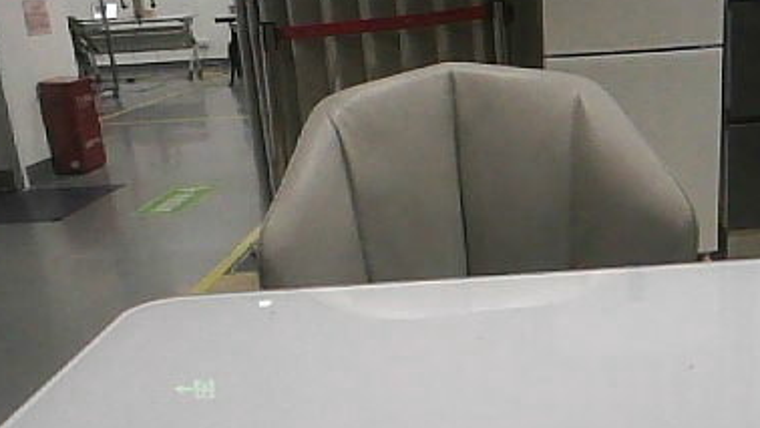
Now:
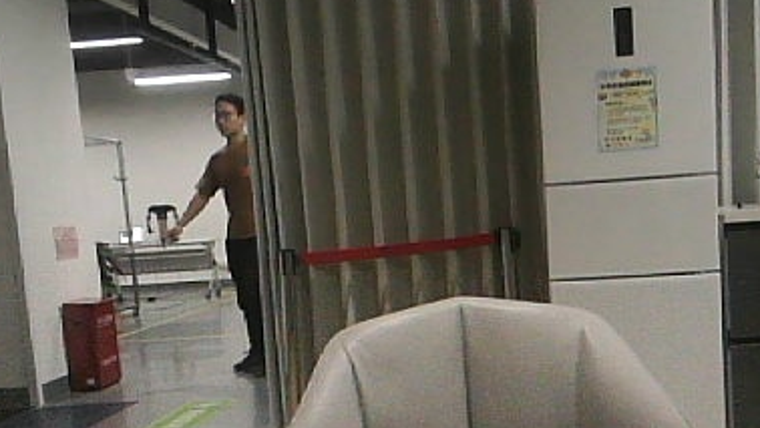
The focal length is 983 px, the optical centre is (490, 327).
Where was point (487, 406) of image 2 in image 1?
[479, 179]
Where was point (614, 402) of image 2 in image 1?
[609, 173]
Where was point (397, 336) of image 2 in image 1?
[384, 104]
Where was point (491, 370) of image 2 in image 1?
[483, 141]
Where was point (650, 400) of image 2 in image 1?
[646, 171]
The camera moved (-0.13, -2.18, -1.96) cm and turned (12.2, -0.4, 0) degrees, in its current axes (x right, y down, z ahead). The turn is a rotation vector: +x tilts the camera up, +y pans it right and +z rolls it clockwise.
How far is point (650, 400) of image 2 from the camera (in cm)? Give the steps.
In image 1: (646, 171)
Lens distortion: small
With the camera's turn undone = (646, 171) rotated by (-12.2, 0.4, 0) degrees = (651, 382)
Parallax in y = 382 − 400 = -18 px
Pixels from centre = 382 − 327 = 55 px
Depth = (focal length × move down − pixels from centre × move ahead) / parallax = (983 × (-2.18) − 55 × (-1.96)) / (-18) = (-2142.94 − (-107.8)) / (-18) = -2035.14 / (-18) = 113.1 cm
